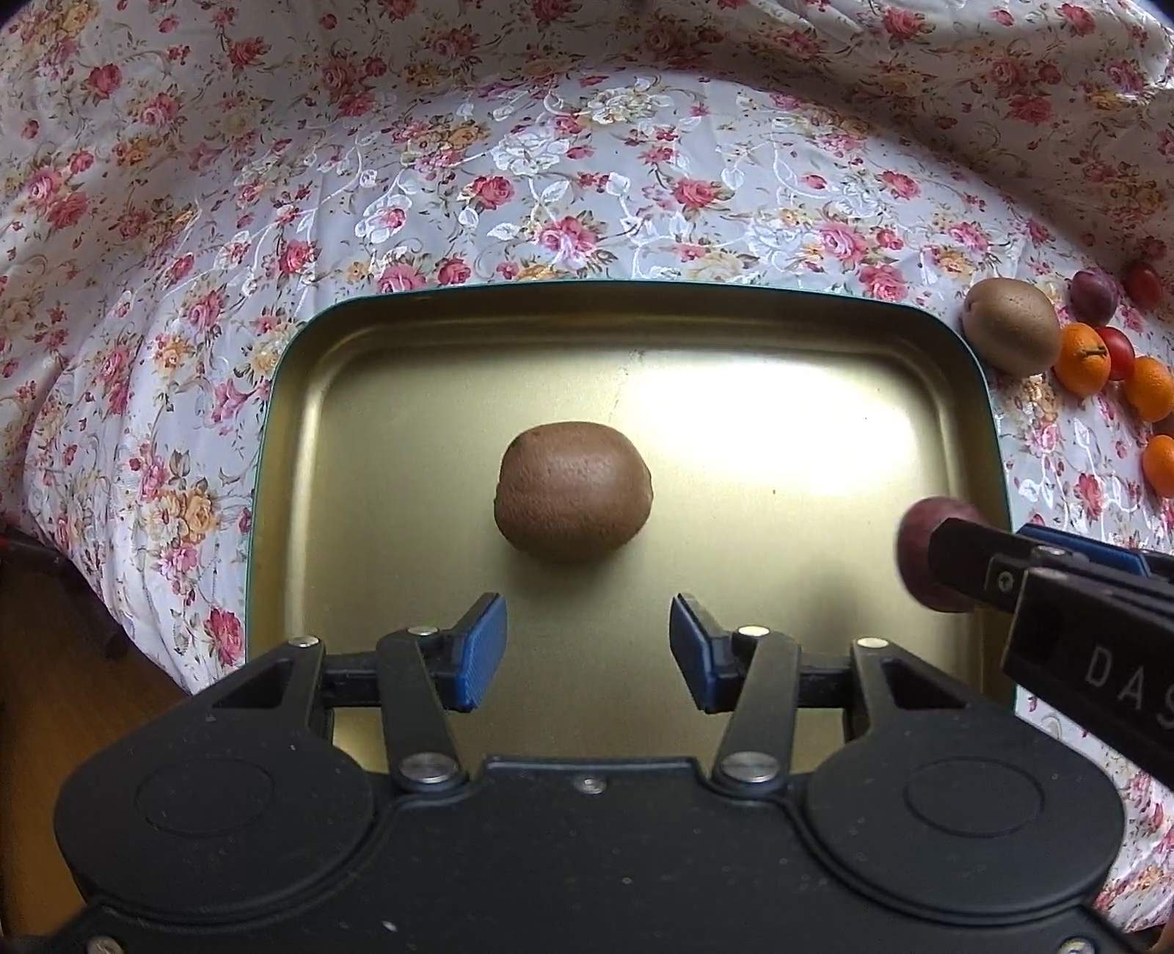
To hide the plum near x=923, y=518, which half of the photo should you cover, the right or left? right
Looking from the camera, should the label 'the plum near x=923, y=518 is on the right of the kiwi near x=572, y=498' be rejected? no
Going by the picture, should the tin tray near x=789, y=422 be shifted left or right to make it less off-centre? left
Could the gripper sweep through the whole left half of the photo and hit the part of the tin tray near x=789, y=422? no
